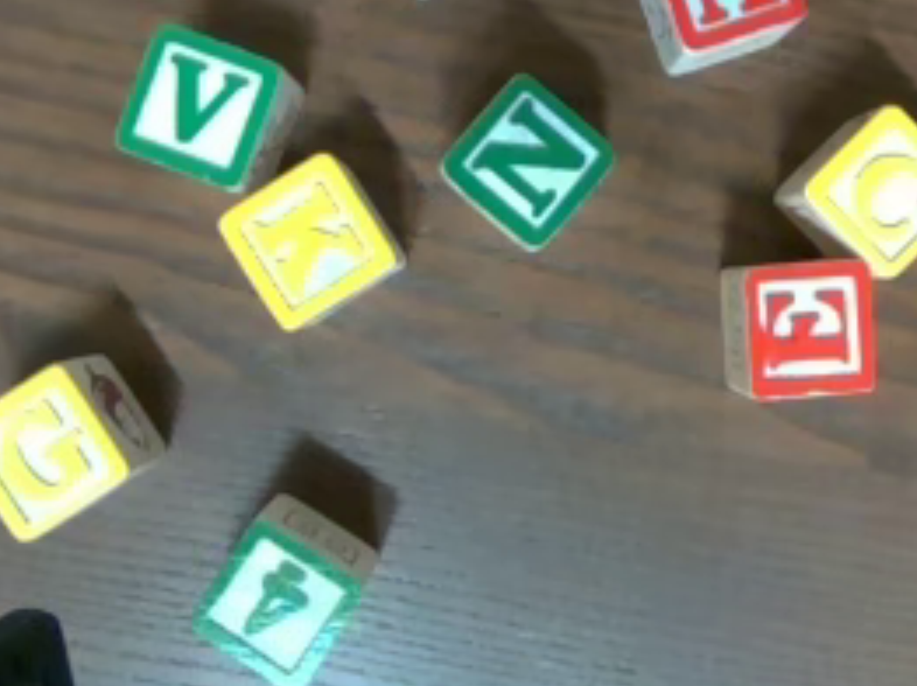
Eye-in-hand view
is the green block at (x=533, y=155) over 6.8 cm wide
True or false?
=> false
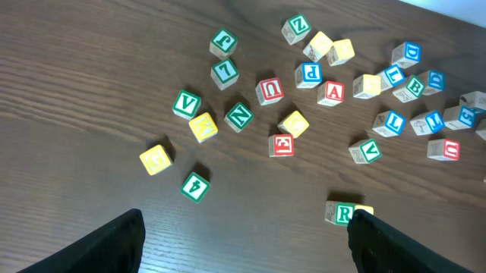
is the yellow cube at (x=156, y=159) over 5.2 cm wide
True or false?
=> false
